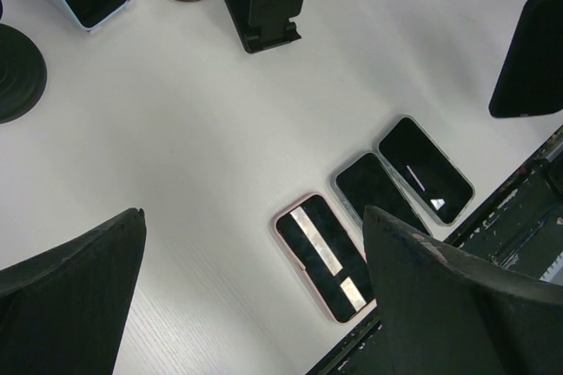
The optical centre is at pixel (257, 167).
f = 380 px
Operator: Please state where the phone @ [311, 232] is relative to the camera as three numbers (x, y, z) in meters, using axes x forward, y left, z up.
Robot: (0.445, -0.065, -0.076)
